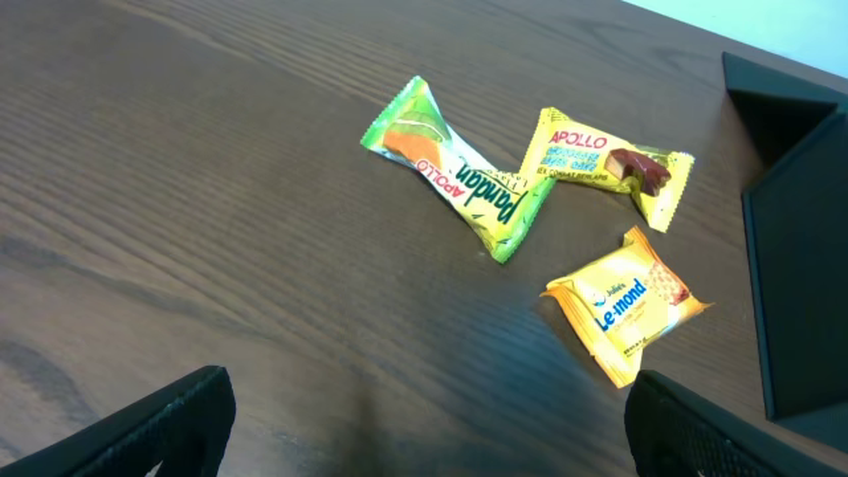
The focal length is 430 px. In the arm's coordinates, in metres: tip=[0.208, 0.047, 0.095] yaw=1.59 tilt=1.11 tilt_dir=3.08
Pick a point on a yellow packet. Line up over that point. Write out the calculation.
Yellow packet: at (626, 298)
Where the gripper would land: (382, 471)
Error right in the image ~ 0.117 m
Error up in the image ~ 0.078 m
Image right, in the arm's axes = (cos(yaw), sin(yaw)) = (cos(1.59), sin(1.59)) = (-0.019, 1.000)
Image up, in the arm's axes = (-sin(yaw), cos(yaw)) = (-1.000, -0.019)
Move = error right * image right + error up * image up = 0.117 * (-0.019, 1.000) + 0.078 * (-1.000, -0.019) = (-0.080, 0.116) m
New position = tip + move = (0.208, 0.047) + (-0.080, 0.116) = (0.128, 0.163) m
Distance to move = sqrt((-0.080)**2 + 0.116**2) = 0.141 m
Lined up before moving (within 0.02 m)? 0.141 >= 0.02, so no
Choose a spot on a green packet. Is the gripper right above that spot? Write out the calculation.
Green packet: at (496, 198)
Where the gripper would land: (382, 471)
Error right in the image ~ 0.052 m
Error up in the image ~ 0.133 m
Image right, in the arm's axes = (cos(yaw), sin(yaw)) = (cos(1.59), sin(1.59)) = (-0.019, 1.000)
Image up, in the arm's axes = (-sin(yaw), cos(yaw)) = (-1.000, -0.019)
Move = error right * image right + error up * image up = 0.052 * (-0.019, 1.000) + 0.133 * (-1.000, -0.019) = (-0.134, 0.049) m
New position = tip + move = (0.208, 0.047) + (-0.134, 0.049) = (0.074, 0.096) m
Distance to move = sqrt((-0.134)**2 + 0.049**2) = 0.143 m
Lined up (within 0.02 m)? 0.143 >= 0.02, so no
